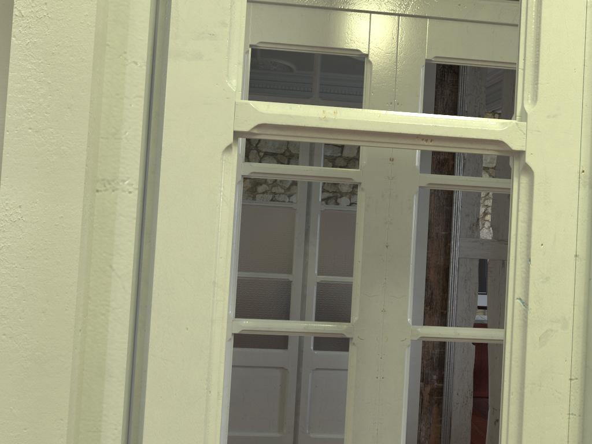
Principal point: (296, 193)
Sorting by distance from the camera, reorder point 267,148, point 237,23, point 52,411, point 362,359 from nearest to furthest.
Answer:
1. point 52,411
2. point 237,23
3. point 362,359
4. point 267,148

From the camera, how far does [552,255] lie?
1.95 ft

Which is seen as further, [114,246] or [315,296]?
[315,296]

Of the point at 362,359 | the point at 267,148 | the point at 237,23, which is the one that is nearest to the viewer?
the point at 237,23

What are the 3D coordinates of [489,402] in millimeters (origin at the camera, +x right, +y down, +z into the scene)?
(1150, 1241, 3043)

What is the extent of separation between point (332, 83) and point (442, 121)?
2.46 m

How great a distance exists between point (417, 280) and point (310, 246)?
2.17ft

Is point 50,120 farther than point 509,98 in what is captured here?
No

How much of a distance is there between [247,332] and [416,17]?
3.33 ft

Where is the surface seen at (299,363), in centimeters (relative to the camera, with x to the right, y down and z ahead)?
(2, 98, 295)

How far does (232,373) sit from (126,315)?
8.29ft

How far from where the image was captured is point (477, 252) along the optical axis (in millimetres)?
3041

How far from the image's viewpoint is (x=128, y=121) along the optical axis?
561mm

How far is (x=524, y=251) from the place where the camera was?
60cm

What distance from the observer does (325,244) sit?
297cm

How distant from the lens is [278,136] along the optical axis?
586mm

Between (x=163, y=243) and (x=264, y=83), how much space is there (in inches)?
98.5

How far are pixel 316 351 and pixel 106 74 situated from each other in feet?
8.62

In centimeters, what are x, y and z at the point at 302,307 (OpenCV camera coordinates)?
(4, 66, 296)

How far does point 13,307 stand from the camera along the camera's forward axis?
508mm

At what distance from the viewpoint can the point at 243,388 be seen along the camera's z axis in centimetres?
292

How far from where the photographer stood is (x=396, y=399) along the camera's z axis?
1.44m
